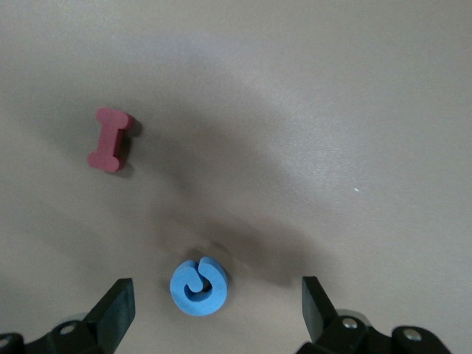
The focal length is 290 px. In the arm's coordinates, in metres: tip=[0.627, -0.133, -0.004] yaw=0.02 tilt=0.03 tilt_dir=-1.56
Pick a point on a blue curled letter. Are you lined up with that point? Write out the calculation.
Blue curled letter: at (195, 302)
Going straight down, the gripper lands at: (218, 282)
Error right in the image ≈ -0.011 m
Error up in the image ≈ -0.004 m
Image right, in the arm's axes = (cos(yaw), sin(yaw)) = (cos(0.02), sin(0.02)) = (1.000, 0.020)
Image up, in the arm's axes = (-sin(yaw), cos(yaw)) = (-0.020, 1.000)
Move = error right × image right + error up × image up = -0.011 × (1.000, 0.020) + (-0.004) × (-0.020, 1.000) = (-0.011, -0.004) m
Target = tip + move = (0.627, -0.133) + (-0.011, -0.004) = (0.616, -0.137) m
Distance to move = √((-0.011)² + (-0.004)²) = 0.012 m
Lined up (within 0.02 m)? 0.012 < 0.02, so yes
